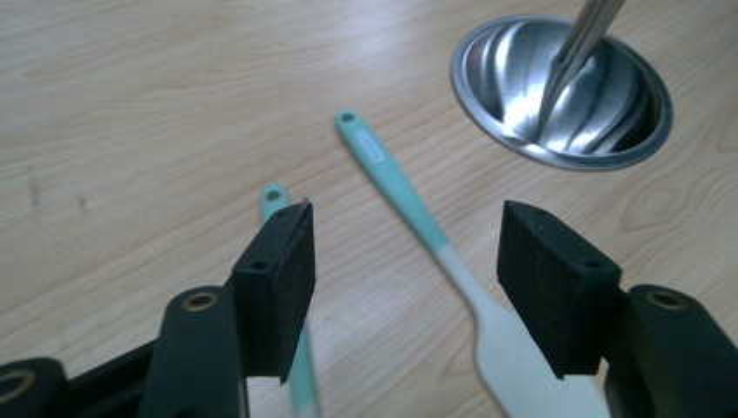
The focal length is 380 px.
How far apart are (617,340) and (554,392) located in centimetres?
11.4

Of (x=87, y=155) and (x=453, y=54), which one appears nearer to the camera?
(x=87, y=155)

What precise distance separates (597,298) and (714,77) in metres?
0.306

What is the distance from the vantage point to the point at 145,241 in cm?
19.0

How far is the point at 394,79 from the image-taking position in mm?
256

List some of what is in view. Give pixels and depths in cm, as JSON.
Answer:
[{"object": "white spatula", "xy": [514, 350], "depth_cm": 16.8}]

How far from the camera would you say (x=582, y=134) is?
0.754ft

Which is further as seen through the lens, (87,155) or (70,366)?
(87,155)

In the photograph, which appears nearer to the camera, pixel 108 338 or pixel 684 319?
pixel 684 319

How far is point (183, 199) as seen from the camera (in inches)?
8.00

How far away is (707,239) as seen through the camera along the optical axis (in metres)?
0.202

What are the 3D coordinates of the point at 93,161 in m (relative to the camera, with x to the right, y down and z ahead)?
(-0.158, -0.028, 0.214)

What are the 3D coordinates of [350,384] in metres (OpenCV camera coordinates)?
(-0.008, 0.074, 0.161)

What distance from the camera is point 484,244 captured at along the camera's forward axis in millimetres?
196

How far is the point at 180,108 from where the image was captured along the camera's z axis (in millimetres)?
236

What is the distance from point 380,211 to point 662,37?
271mm

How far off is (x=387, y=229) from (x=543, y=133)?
117mm

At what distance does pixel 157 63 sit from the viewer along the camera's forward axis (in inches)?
10.06
